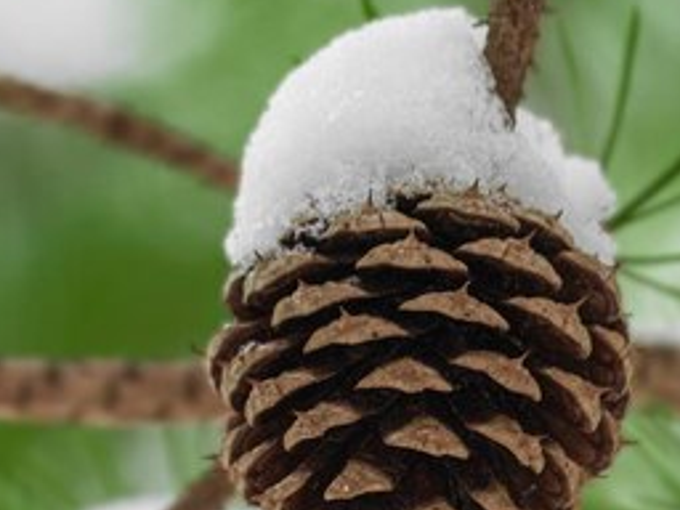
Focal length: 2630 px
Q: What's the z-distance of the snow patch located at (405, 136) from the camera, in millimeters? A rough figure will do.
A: ~291 mm
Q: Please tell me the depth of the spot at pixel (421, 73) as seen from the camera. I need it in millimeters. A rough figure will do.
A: ~292 mm
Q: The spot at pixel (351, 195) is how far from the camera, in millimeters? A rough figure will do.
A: ~291 mm
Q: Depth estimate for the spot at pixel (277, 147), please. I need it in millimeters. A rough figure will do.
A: ~296 mm
